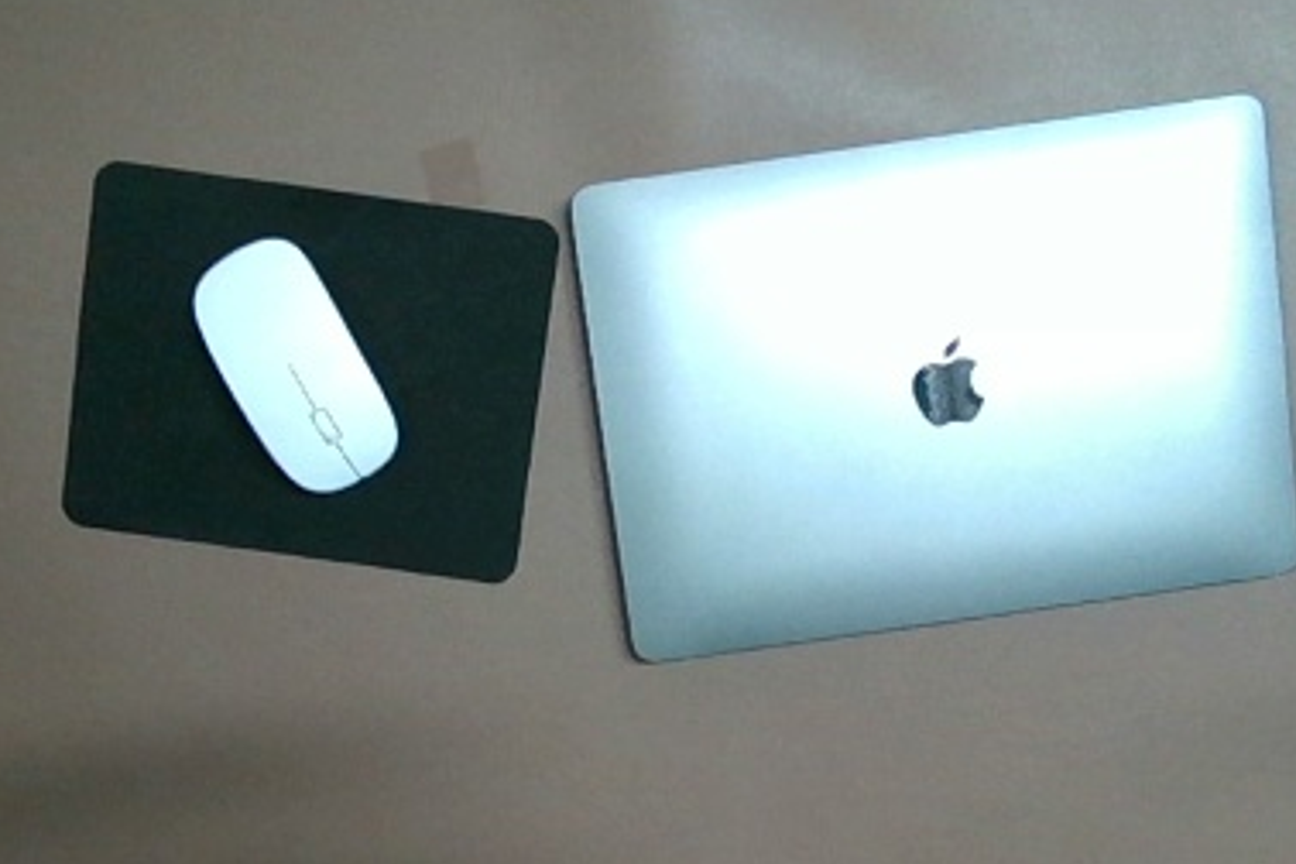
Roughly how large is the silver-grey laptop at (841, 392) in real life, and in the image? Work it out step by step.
Real size ≈ 30.2 cm
Edge pixels: (600, 426), (1279, 333)
Size in the image = √((1279 − 600)² + (426 − 333)²) = 685 px
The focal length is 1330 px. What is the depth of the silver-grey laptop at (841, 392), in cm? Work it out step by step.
Distance from the camera = focal length × real size / size in the image = 1330 × 30.2 / 685 = 58.6 cm
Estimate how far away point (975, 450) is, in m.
0.59
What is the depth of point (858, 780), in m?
0.61
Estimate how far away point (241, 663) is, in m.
0.61
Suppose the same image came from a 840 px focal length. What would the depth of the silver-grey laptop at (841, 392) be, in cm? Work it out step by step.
Distance from the camera = focal length × real size / size in the image = 840 × 30.2 / 685 = 37.0 cm
